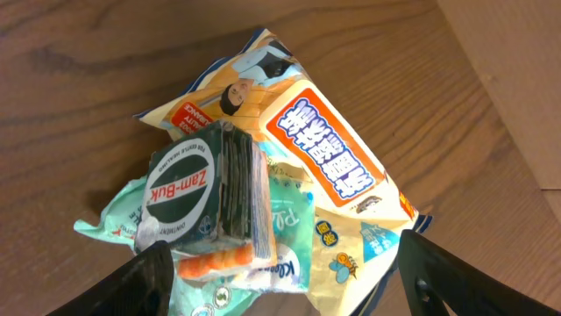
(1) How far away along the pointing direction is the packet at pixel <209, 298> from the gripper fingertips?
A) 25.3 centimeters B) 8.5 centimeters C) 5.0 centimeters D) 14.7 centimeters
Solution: C
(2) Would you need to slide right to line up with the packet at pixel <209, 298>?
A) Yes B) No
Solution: B
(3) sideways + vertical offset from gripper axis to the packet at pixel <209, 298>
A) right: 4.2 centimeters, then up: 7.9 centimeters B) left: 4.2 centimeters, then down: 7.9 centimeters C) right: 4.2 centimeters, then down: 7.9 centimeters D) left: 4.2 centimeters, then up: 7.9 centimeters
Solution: B
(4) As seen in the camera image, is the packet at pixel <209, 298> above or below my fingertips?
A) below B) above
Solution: A
